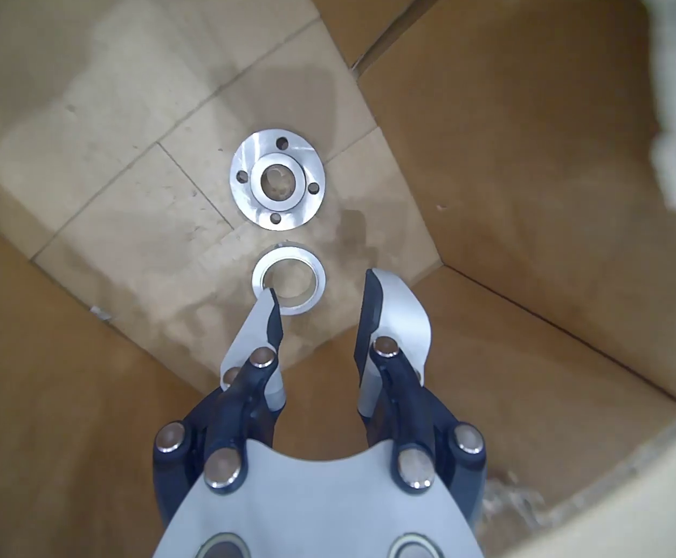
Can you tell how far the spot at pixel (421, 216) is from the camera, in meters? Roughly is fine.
0.19 m
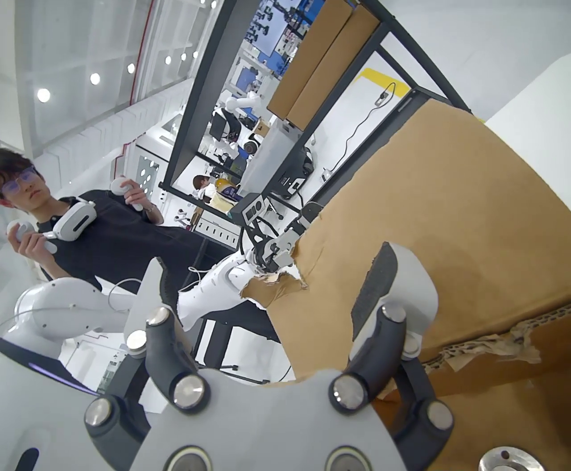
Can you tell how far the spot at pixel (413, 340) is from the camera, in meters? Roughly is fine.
0.08 m
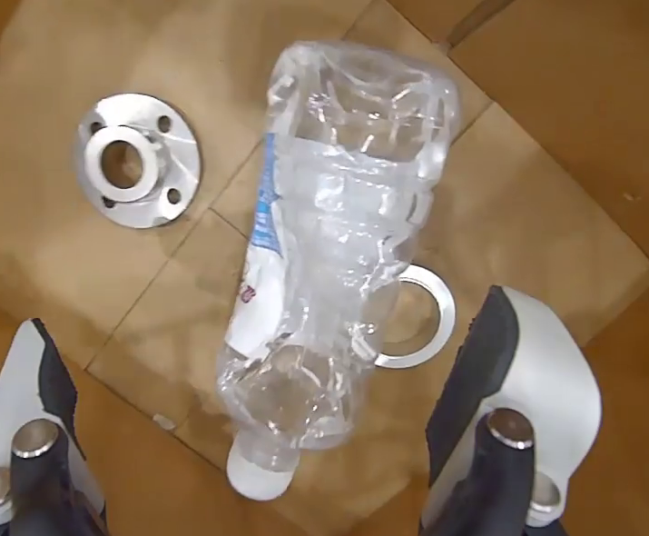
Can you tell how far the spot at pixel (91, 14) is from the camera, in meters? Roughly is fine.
0.17 m
